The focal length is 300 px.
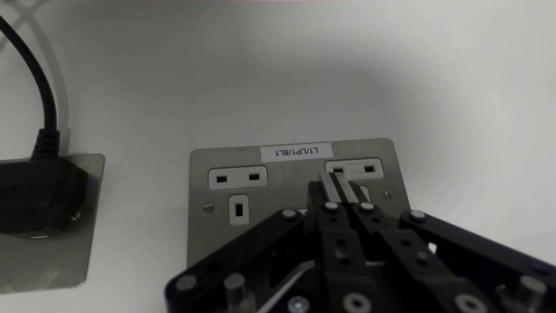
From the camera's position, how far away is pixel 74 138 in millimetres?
215

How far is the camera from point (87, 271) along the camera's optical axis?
18.0 centimetres

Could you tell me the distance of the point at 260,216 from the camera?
19.4cm

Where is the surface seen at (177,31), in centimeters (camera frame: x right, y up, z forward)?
(-8.3, 10.6, 25.5)

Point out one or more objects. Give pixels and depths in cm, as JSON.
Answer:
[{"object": "black plug", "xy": [38, 196], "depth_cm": 17.2}]

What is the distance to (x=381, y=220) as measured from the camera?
0.118m

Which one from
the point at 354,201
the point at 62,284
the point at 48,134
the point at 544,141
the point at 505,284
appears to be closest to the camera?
the point at 505,284

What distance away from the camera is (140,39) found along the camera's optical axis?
25.0 cm

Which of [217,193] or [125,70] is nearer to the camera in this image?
[217,193]

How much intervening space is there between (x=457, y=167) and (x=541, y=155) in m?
0.064

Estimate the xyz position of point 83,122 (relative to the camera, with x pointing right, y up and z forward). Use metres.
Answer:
(-0.141, 0.025, 0.220)

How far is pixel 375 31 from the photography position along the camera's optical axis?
260mm

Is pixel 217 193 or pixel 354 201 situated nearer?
pixel 354 201

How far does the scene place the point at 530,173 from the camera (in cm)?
21.0

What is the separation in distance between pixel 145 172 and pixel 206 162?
42 mm

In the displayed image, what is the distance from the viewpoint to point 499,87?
238 mm

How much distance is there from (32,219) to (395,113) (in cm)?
24.9

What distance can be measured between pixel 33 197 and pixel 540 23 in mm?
415
